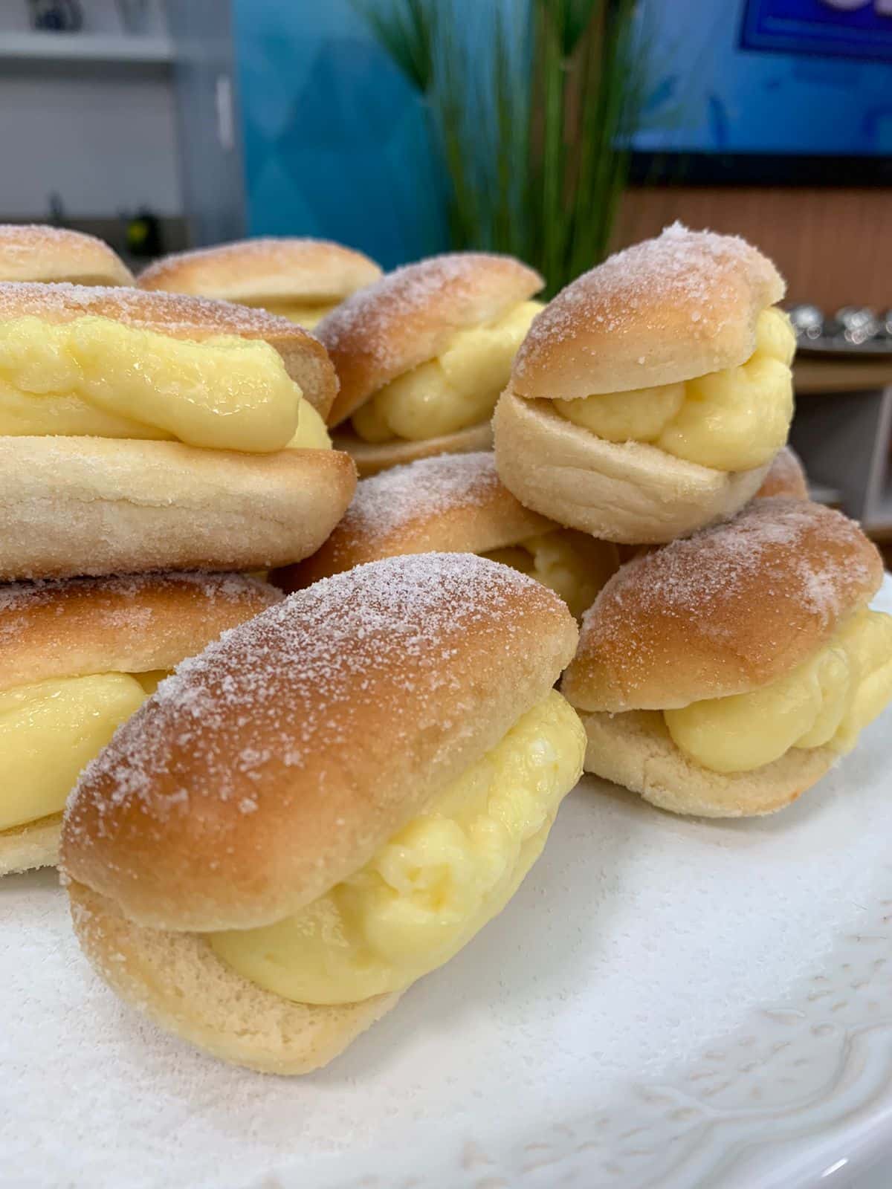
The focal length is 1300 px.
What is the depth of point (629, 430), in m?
0.285
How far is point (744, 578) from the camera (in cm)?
27.6
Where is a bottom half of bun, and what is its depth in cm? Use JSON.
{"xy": [213, 996], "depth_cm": 21.1}
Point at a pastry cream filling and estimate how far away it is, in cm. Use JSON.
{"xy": [425, 877], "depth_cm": 21.0}
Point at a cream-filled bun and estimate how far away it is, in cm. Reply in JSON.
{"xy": [326, 806], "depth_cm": 20.0}
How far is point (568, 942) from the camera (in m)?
0.244
